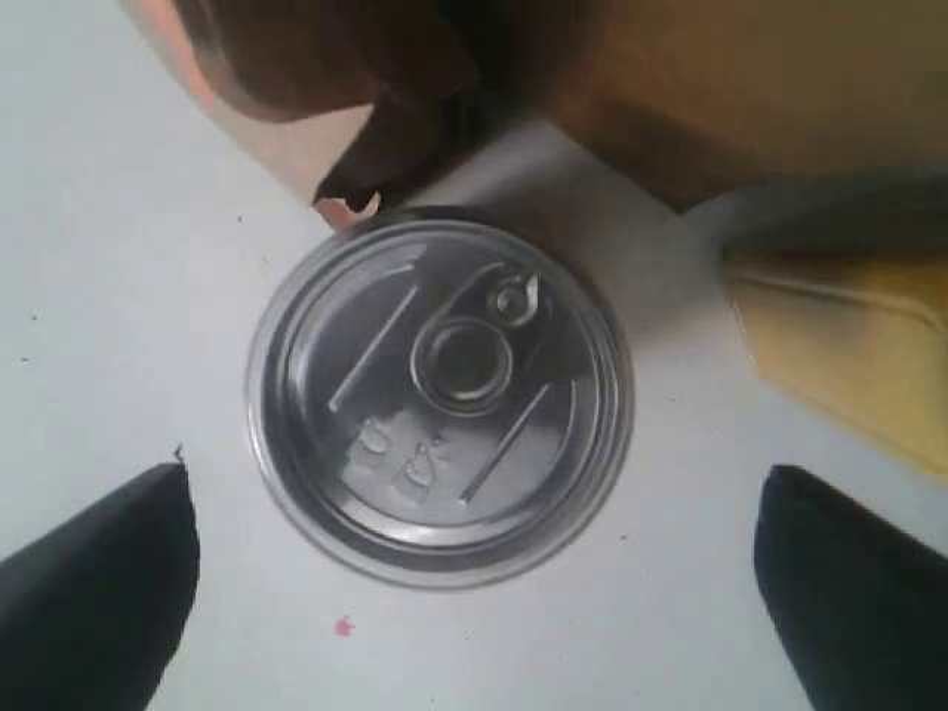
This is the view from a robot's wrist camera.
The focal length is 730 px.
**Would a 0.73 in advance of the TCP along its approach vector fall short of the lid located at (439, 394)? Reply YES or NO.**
YES

